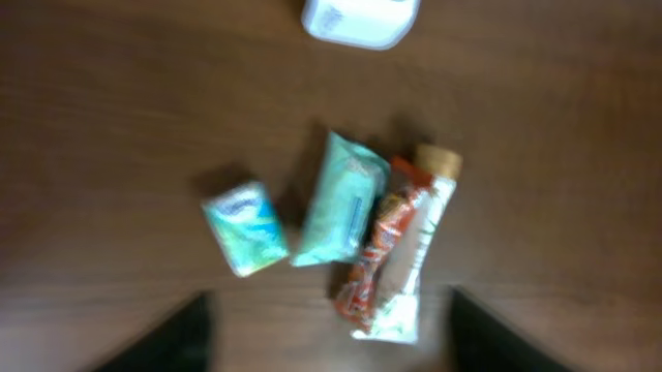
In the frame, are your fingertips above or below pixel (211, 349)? above
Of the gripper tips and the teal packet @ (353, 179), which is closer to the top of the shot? the teal packet @ (353, 179)
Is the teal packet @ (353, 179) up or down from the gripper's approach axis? down
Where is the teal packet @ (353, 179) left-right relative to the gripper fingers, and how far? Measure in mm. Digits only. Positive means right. 20
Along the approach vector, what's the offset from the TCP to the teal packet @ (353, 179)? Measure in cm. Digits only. 21.9
